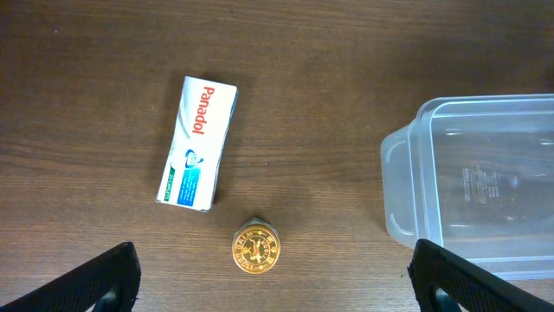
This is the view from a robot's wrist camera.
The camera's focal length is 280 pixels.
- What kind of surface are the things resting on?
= They are resting on a dark brown wooden surface.
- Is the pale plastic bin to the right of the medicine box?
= Yes, it is.
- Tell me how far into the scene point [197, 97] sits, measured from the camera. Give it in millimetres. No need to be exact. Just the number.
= 267
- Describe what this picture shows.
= A white Panadol box, a small item with a round gold lid and a pale plastic bin sit on dark wood, with two black gripper tips at the bottom.
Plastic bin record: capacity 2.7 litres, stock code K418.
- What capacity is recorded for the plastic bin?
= 2.7 litres
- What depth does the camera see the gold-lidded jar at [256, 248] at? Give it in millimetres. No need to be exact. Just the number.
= 230
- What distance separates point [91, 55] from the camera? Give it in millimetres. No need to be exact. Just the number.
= 295
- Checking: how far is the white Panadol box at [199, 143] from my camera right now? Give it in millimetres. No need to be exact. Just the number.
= 259
